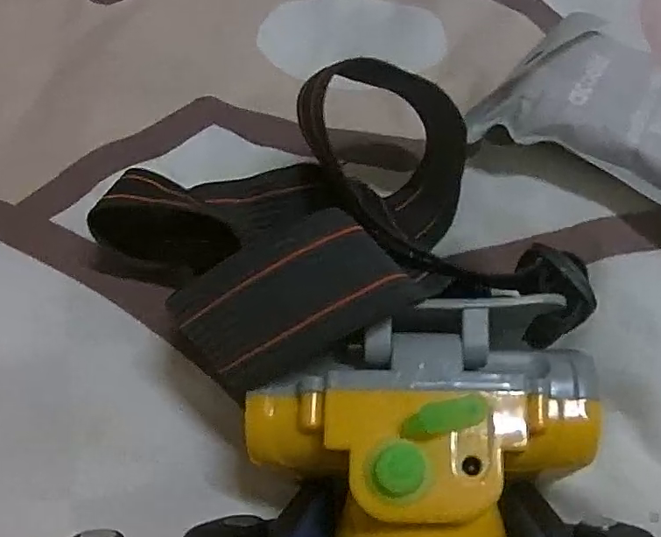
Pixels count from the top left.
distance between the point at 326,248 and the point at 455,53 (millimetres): 114
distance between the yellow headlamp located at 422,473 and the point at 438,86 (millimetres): 122
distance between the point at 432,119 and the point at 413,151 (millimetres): 13
